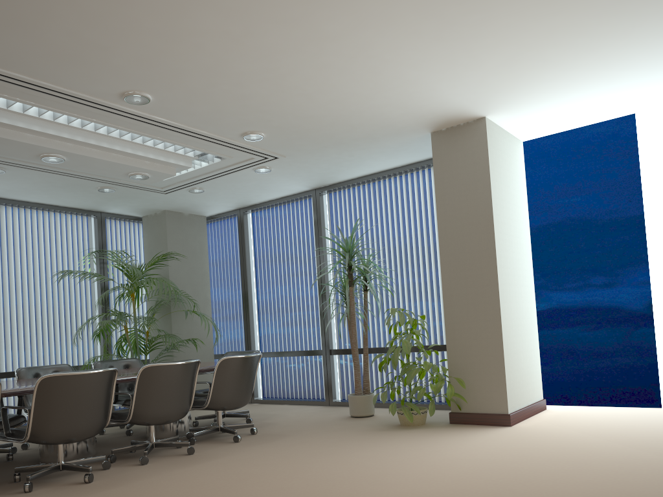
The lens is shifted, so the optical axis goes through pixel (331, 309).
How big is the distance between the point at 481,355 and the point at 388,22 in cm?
323

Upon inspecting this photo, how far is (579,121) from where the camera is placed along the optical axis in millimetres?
5943

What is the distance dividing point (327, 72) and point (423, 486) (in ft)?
10.3

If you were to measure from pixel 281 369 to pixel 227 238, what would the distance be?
2372mm

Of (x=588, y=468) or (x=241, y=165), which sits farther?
(x=241, y=165)

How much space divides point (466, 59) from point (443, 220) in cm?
183

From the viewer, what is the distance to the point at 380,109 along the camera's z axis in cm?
526

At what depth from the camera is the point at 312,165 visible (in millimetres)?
6911

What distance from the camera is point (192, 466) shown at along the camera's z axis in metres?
4.65

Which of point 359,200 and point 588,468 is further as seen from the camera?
point 359,200

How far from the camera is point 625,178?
29150 mm

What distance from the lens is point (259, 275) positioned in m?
8.89

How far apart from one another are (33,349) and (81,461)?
12.3 ft

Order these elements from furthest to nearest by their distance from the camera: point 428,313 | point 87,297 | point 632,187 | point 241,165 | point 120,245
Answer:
point 632,187 → point 120,245 → point 87,297 → point 428,313 → point 241,165

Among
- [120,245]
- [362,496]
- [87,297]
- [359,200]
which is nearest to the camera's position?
[362,496]

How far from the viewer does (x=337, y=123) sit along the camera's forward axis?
5.57 meters

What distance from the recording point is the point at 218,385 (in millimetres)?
5543

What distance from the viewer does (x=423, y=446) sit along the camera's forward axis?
484 centimetres

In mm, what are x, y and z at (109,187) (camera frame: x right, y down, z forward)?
(-2816, -1540, 7251)

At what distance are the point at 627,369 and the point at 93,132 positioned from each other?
29581 mm

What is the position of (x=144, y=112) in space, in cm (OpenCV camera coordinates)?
(-163, -172, 500)

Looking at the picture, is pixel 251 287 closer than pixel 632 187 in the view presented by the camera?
Yes

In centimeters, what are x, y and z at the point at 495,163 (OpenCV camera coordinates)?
(165, -147, 575)
